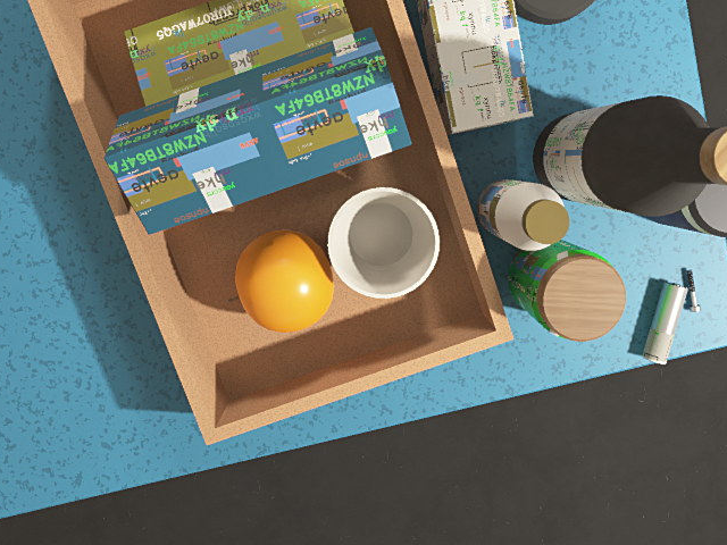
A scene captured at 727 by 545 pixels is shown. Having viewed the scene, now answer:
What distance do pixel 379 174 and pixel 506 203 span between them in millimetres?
144

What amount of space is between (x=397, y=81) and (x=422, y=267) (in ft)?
0.54

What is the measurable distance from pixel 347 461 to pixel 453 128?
970 mm

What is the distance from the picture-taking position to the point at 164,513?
1455 millimetres

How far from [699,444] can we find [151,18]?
124.7 centimetres

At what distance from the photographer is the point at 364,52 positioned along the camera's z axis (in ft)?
1.78

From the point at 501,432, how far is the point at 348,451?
0.29m

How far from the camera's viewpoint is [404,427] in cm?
143.4

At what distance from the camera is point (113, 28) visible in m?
0.65

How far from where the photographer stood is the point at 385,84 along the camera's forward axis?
1.737ft

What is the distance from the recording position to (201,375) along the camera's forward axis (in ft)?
2.11

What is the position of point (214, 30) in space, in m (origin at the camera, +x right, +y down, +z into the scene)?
(-0.116, -0.188, 0.611)

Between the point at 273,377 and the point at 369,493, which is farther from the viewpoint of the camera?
the point at 369,493

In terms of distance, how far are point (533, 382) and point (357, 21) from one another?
35.1 centimetres

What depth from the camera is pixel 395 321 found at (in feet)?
2.26

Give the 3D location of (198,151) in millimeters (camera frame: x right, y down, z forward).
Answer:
(-113, -83, 541)

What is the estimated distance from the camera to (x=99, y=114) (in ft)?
2.02

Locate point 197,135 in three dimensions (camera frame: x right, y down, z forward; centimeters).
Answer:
(-11.3, -9.3, 53.5)

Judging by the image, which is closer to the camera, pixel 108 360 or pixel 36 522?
pixel 108 360

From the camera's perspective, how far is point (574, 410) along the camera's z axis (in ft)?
4.69
